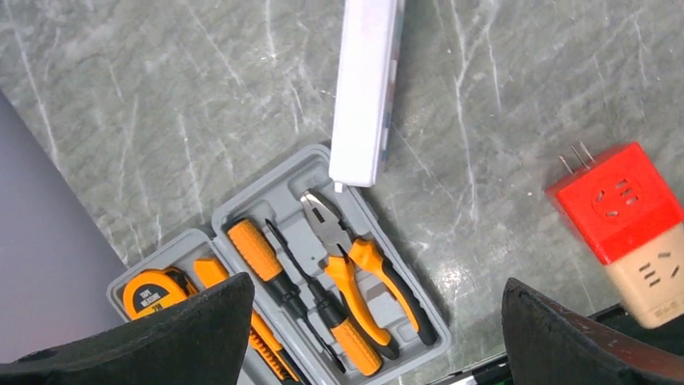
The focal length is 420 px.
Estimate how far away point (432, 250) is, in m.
0.35
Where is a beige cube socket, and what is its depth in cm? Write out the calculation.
Position in the image: (664, 277)
Opposite edges: (644, 245), (683, 313)
Size in pixels = sqrt((683 - 644)^2 + (313 - 245)^2) = 78 px
Real size: about 5.4 cm
Depth = focal length * real size / size in pixels = 420 * 5.4 / 78 = 29.1 cm
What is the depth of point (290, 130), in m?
0.34
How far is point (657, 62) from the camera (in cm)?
29.7
